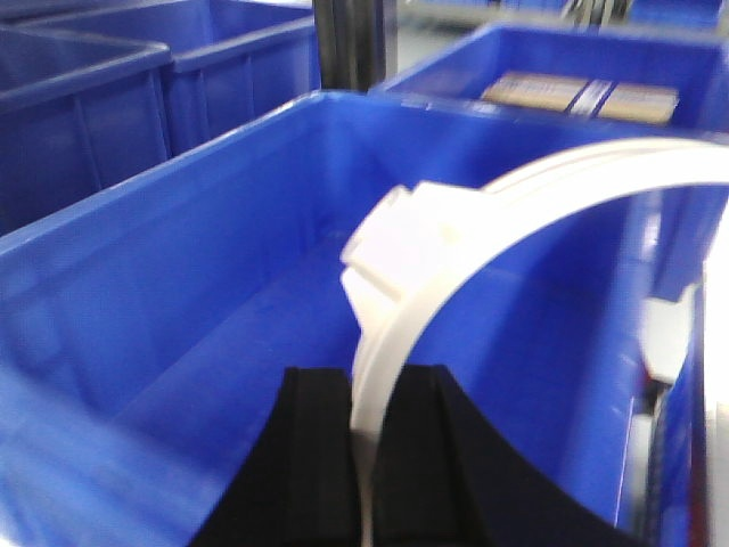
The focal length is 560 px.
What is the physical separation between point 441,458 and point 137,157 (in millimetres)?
651

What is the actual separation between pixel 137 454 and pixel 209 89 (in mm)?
610

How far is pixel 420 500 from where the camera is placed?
0.079 m

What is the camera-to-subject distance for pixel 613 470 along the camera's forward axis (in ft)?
0.647

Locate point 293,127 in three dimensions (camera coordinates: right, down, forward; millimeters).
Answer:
(-65, -118, 521)

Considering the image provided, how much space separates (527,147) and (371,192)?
0.549 ft

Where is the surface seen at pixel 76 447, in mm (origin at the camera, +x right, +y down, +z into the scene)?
(-101, 68, 200)

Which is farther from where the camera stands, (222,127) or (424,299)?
(222,127)

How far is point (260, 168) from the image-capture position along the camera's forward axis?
0.490 metres

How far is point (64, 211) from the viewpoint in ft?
1.140

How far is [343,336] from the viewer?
1.555ft

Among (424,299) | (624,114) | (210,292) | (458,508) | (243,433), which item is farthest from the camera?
(624,114)

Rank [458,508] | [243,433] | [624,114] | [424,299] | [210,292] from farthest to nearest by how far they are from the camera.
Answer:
[624,114] → [210,292] → [243,433] → [424,299] → [458,508]

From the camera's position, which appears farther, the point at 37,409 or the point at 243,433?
the point at 243,433

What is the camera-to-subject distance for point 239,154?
46.1 centimetres

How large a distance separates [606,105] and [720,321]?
1.296ft

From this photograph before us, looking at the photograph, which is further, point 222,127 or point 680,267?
point 222,127

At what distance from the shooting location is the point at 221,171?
17.54 inches

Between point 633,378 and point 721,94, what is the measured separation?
578 millimetres

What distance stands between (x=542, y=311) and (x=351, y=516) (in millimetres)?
449

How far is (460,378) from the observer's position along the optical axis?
439 millimetres

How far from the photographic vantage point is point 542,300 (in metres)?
0.507

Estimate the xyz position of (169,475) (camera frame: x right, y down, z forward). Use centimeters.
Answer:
(-6.5, 7.4, 19.0)
